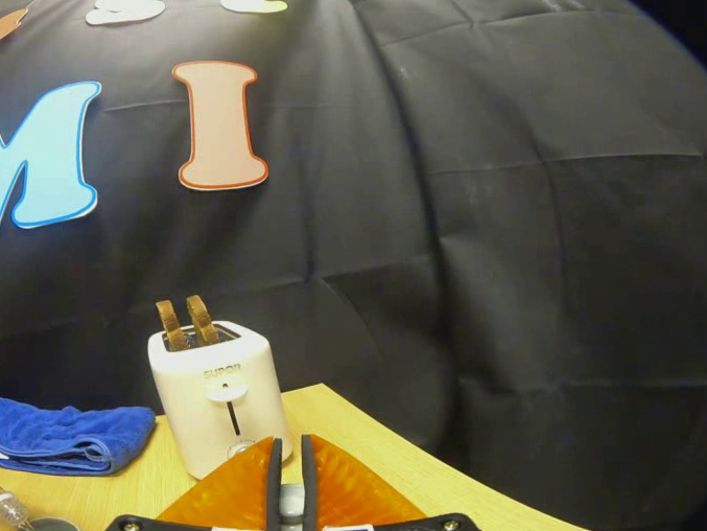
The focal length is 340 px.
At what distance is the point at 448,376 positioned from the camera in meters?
0.524

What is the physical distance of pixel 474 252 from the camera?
0.492m

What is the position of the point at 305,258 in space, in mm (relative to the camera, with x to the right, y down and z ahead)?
(-84, -14, 584)

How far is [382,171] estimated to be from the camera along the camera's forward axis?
574 mm

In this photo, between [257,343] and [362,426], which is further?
[362,426]

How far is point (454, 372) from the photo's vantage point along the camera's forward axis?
1.692 feet

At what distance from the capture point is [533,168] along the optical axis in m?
0.442

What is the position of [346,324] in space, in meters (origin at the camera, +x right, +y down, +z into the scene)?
(-0.011, 0.118, 0.584)

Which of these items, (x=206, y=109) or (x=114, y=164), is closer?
(x=114, y=164)

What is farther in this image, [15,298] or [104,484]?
[15,298]

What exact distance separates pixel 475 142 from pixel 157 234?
52.7 cm

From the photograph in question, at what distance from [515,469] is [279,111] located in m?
0.842

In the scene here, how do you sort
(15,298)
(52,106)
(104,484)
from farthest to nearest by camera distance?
(52,106) → (15,298) → (104,484)

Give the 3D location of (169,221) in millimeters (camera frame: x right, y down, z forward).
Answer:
(-278, -84, 456)

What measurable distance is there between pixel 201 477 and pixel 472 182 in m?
0.573

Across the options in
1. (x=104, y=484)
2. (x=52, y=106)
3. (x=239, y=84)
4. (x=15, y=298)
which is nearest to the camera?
(x=104, y=484)

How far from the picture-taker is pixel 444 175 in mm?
520

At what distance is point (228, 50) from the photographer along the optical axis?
1.727 ft

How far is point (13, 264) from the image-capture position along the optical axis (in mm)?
295

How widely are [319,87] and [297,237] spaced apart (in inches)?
14.71

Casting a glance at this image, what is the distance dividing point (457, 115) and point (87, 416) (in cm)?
80.5

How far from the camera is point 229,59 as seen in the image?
0.526m

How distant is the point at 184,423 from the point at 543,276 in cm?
49.5
